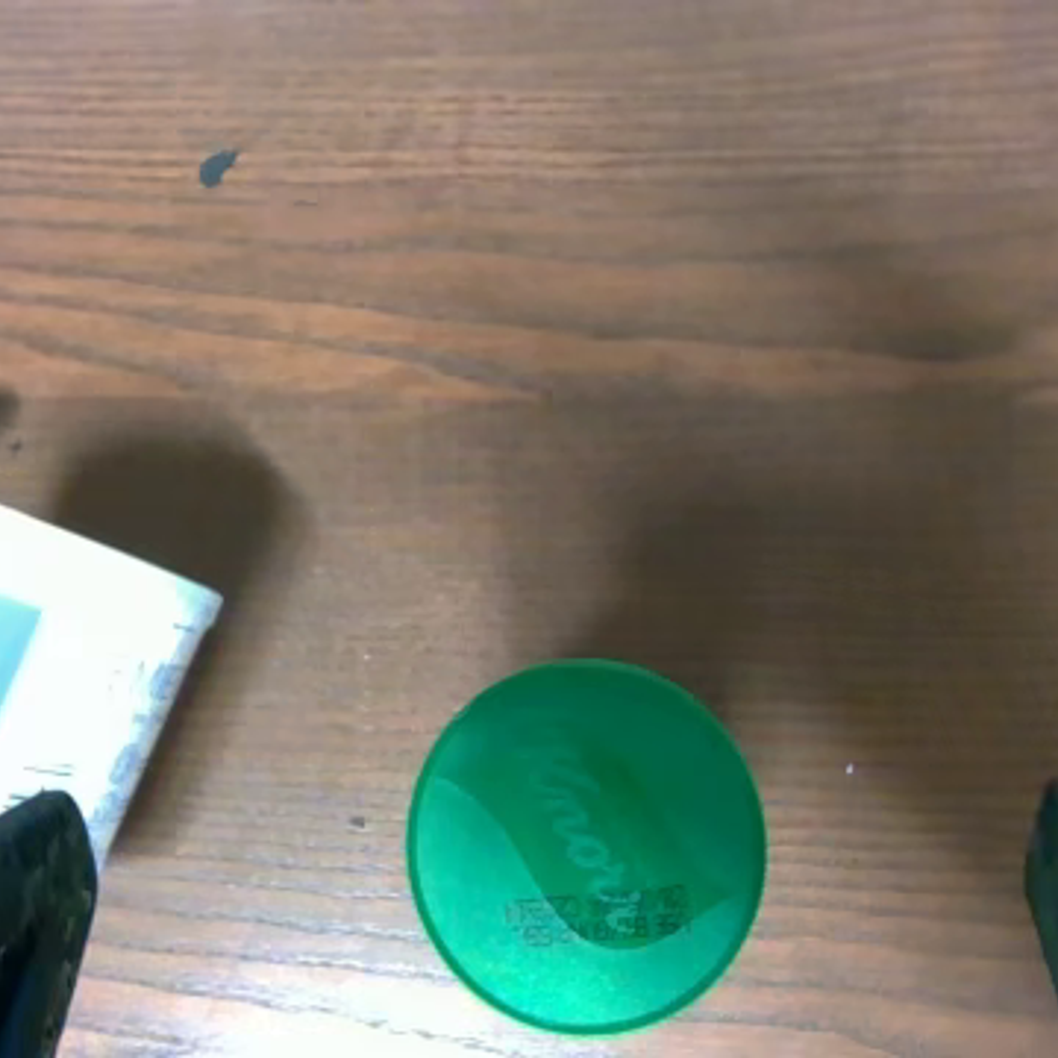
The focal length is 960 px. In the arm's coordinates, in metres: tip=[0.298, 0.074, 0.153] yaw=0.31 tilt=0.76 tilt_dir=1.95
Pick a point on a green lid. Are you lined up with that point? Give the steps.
Green lid: at (589, 841)
Going straight down, the gripper lands at: (575, 864)
Error right in the picture ≈ 0.002 m
Error up in the picture ≈ 0.004 m
Picture right, in the arm's axes = (cos(yaw), sin(yaw)) = (cos(0.31), sin(0.31)) = (0.952, 0.305)
Picture up, in the arm's axes = (-sin(yaw), cos(yaw)) = (-0.305, 0.952)
Move = error right × picture right + error up × picture up = 0.002 × (0.952, 0.305) + 0.004 × (-0.305, 0.952) = (0.001, 0.004) m
New position = tip + move = (0.298, 0.074) + (0.001, 0.004) = (0.299, 0.078) m
Length of the move = √(0.001² + 0.004²) = 0.004 m
Lined up (within 0.02 m)? 0.004 < 0.02, so yes
